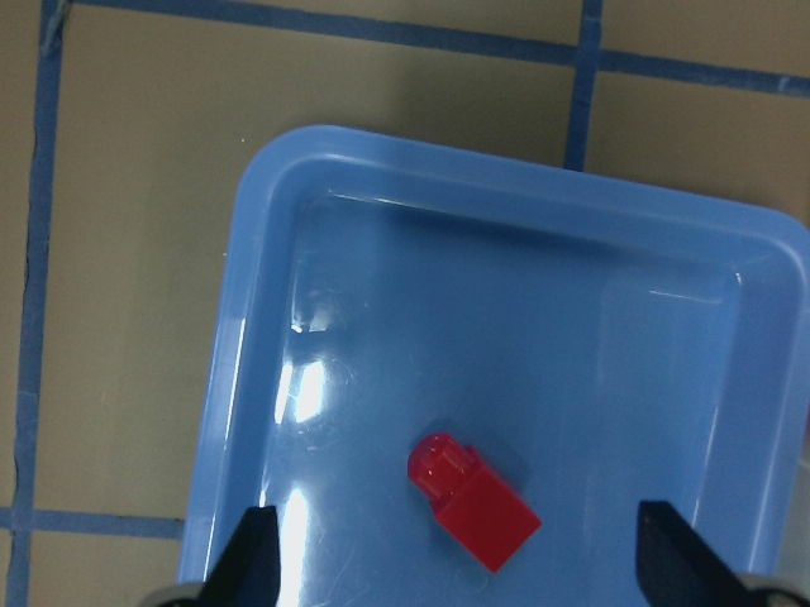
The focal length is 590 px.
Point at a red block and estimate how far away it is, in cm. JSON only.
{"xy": [473, 505], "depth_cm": 25.2}
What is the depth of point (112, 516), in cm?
26.7
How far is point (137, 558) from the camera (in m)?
0.269
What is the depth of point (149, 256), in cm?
26.1
